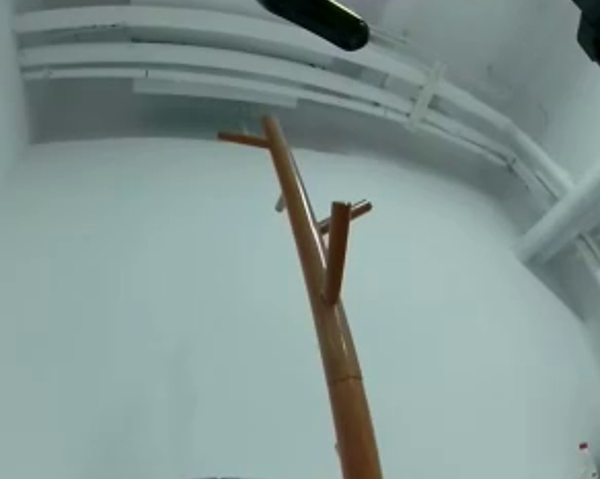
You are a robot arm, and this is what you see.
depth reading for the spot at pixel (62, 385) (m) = 0.52
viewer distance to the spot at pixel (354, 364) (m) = 0.25
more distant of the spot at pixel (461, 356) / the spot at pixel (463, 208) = spot at pixel (463, 208)
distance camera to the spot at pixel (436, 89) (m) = 1.59
